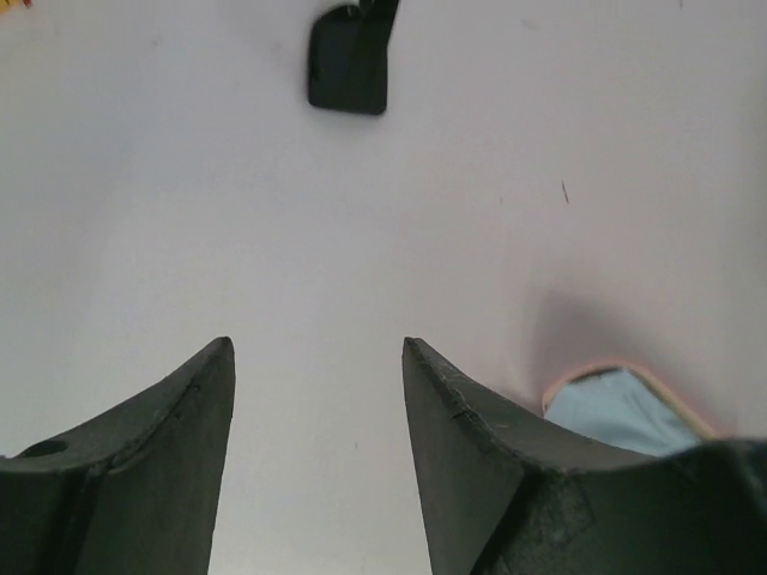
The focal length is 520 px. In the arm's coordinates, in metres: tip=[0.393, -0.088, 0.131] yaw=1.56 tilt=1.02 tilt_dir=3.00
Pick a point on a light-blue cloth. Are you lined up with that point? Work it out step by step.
Light-blue cloth: at (605, 406)
Spot straight below the gripper: (272, 353)
Error right in the image ≈ 0.174 m
Error up in the image ≈ -0.028 m
Image right, in the arm's axes = (cos(yaw), sin(yaw)) = (cos(1.56), sin(1.56)) = (0.011, 1.000)
Image up, in the arm's axes = (-sin(yaw), cos(yaw)) = (-1.000, 0.011)
Move = error right * image right + error up * image up = 0.174 * (0.011, 1.000) + (-0.028) * (-1.000, 0.011) = (0.030, 0.174) m
Target = tip + move = (0.393, -0.088) + (0.030, 0.174) = (0.423, 0.086) m
Length of the move = sqrt(0.030^2 + 0.174^2) = 0.177 m
Lined up (within 0.02 m)? 0.177 >= 0.02, so no
